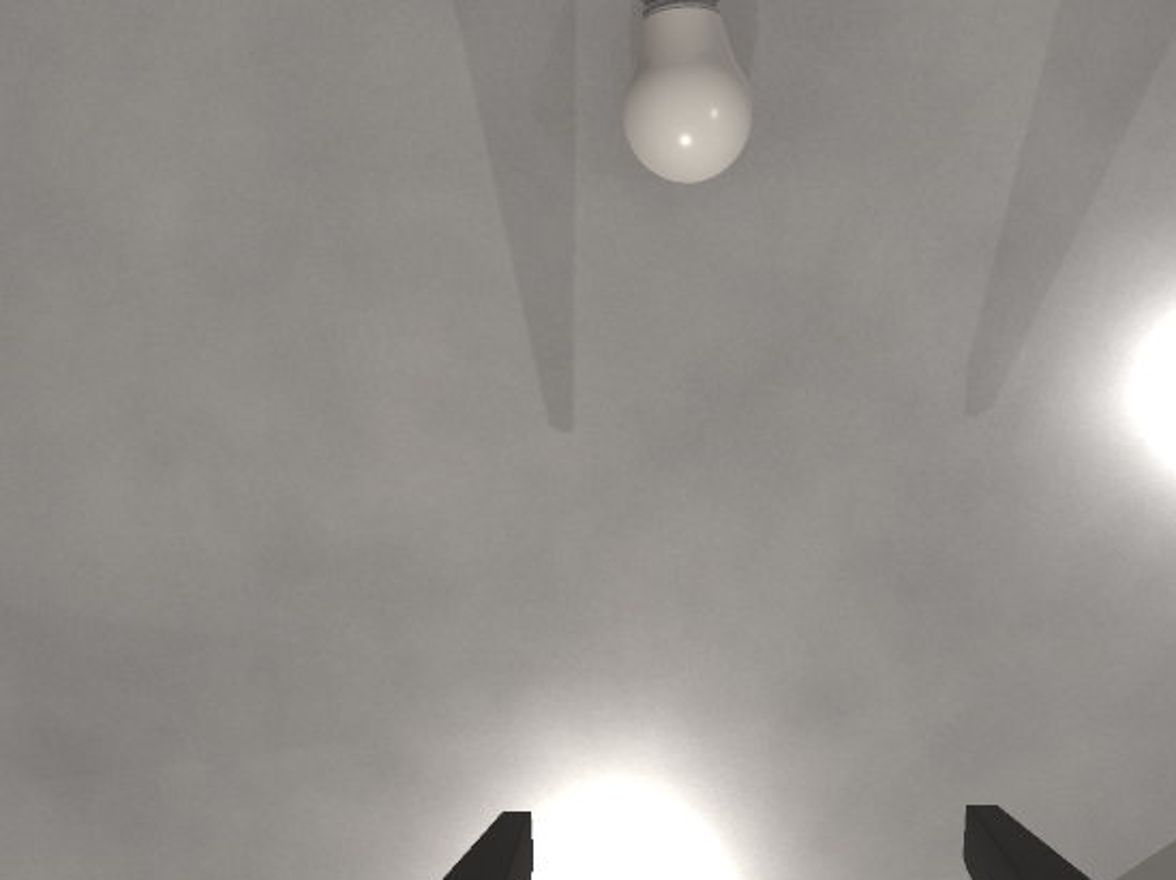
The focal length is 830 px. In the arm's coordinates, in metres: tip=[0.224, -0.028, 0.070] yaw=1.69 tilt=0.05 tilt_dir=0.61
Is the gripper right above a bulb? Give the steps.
Bulb: at (686, 93)
Going straight down, the gripper lands at: (724, 693)
Gap right in the picture ≈ -0.006 m
Gap up in the picture ≈ 0.106 m
Picture right, in the arm's axes = (cos(yaw), sin(yaw)) = (cos(1.69), sin(1.69)) = (-0.119, 0.993)
Picture up, in the arm's axes = (-sin(yaw), cos(yaw)) = (-0.993, -0.119)
Move = gap right × picture right + gap up × picture up = -0.006 × (-0.119, 0.993) + 0.106 × (-0.993, -0.119) = (-0.105, -0.019) m
Goal = tip + move = (0.224, -0.028) + (-0.105, -0.019) = (0.119, -0.047) m
Distance to move = √((-0.105)² + (-0.019)²) = 0.107 m
Lined up (within 0.02 m)? 0.107 ≥ 0.02, so no
